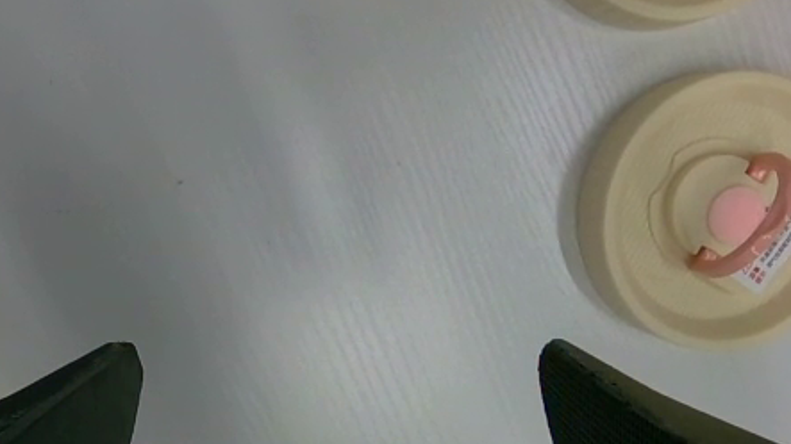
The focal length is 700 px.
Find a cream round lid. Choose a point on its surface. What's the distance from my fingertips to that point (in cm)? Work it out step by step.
Where the fingertips would meet: at (333, 360), depth: about 14.9 cm
Cream round lid: at (722, 197), depth: about 27.8 cm
Ahead = object depth - fingertip depth = 27.8 - 14.9 = 12.9 cm
Right of the fingertips: about 15.7 cm
Down from the fingertips: about -4.9 cm
Straight-line distance = sqrt(ahead^2 + right^2 + down^2) = sqrt(12.9^2 + 15.7^2 + (-4.9)^2) = 20.9 cm
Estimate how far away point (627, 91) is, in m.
0.284
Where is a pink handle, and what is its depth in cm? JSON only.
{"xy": [706, 261], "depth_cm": 28.1}
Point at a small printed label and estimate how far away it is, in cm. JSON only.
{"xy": [766, 268], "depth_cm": 28.6}
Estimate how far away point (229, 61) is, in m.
0.263
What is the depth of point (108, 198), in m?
0.267
